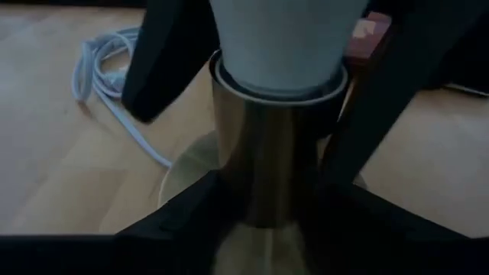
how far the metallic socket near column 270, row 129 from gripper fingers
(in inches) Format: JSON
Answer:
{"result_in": 1.8}
